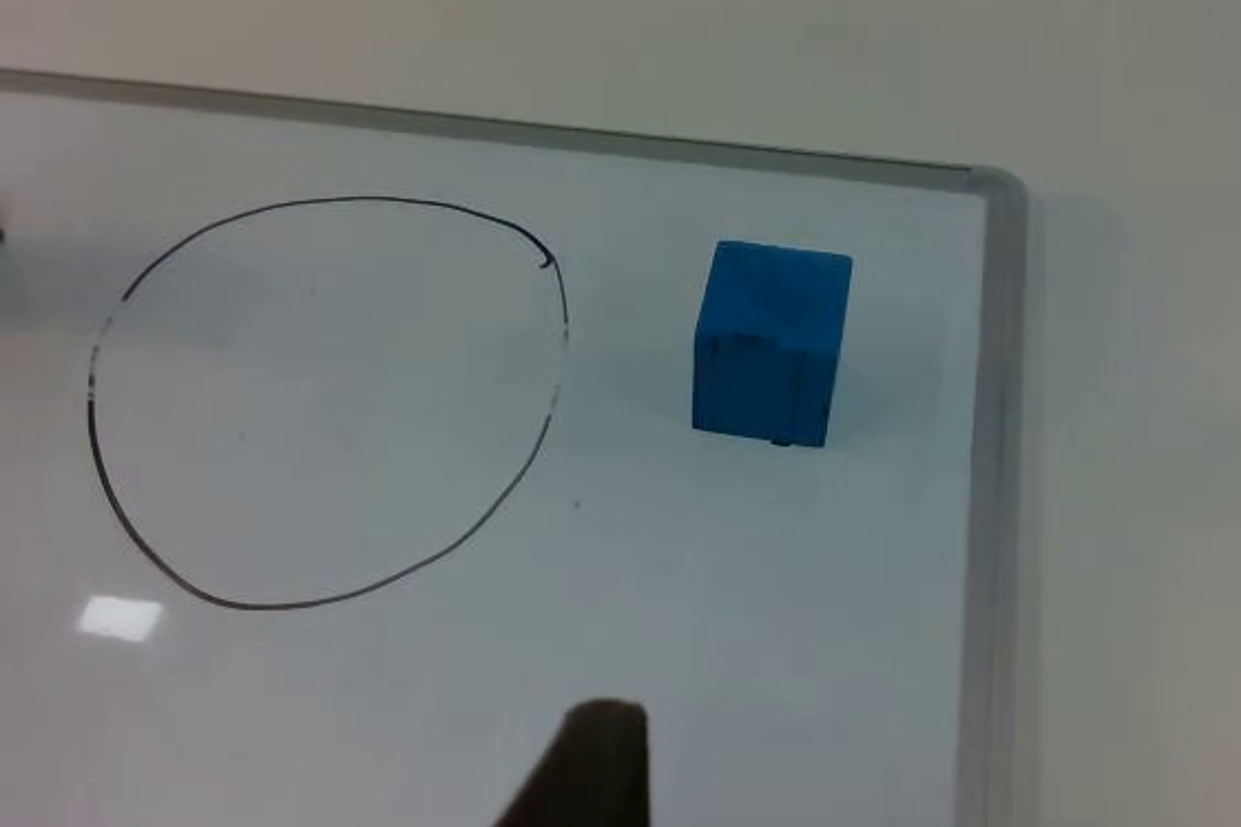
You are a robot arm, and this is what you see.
Query: The board at (425, 494) from the circle at (326, 372), distance? Reply in plain English.
Result: The direct distance between the board at (425, 494) and the circle at (326, 372) works out to 75 mm.
Query: Sanity check: how long is the blue cube at (775, 299) really? Reply in plain English.
Result: The object referred to as the blue cube at (775, 299) is roughly 69 mm long.
Query: Checking: how far is the board at (425, 494) from my camera right now? Reply in plain English.
Result: The camera sees the board at (425, 494) at a depth of 477 mm.
